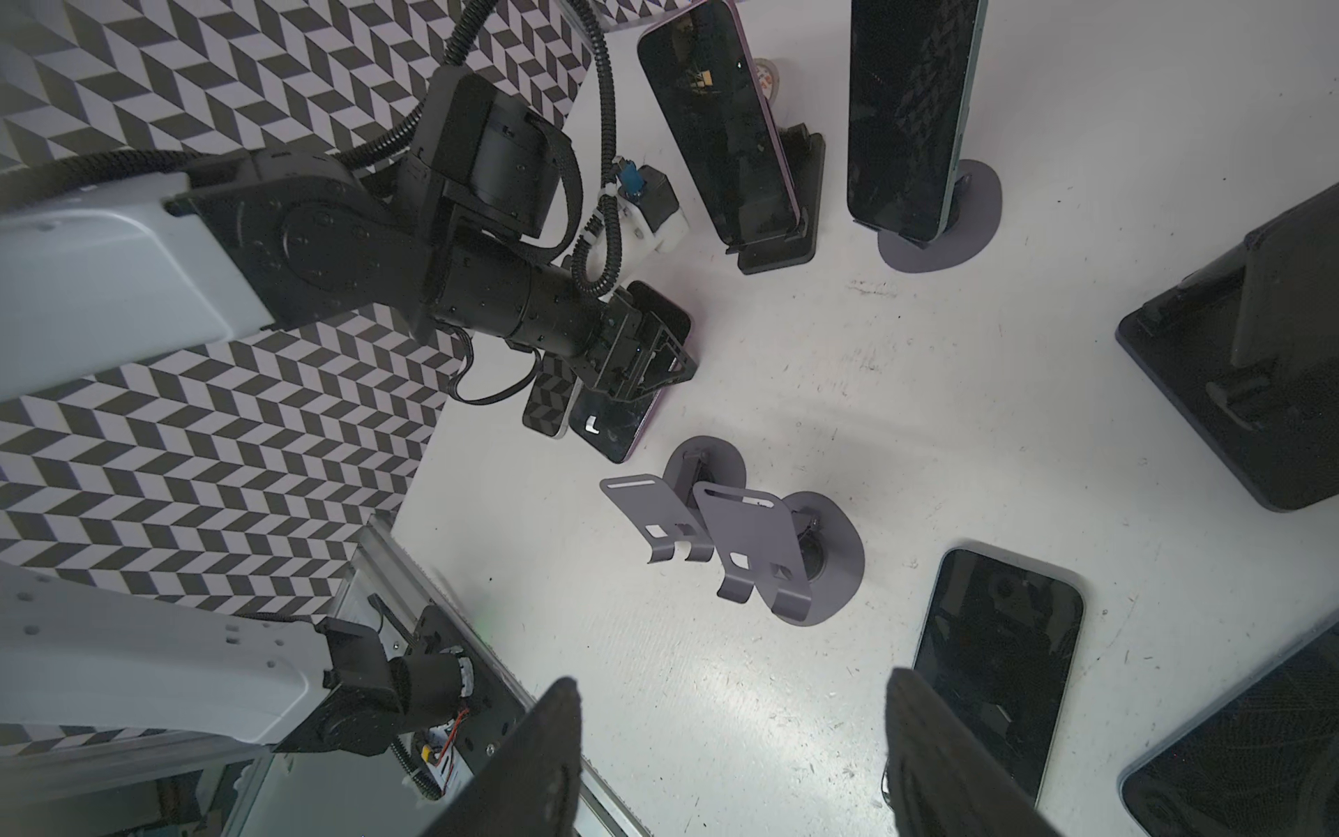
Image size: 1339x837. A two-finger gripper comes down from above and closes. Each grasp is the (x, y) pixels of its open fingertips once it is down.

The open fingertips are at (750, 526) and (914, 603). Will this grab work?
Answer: No

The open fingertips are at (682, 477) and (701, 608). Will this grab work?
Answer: No

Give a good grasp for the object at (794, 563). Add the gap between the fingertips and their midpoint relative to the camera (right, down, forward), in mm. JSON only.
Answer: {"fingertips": [[688, 511], [826, 563]], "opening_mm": 89, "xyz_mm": [21, 50, 259]}

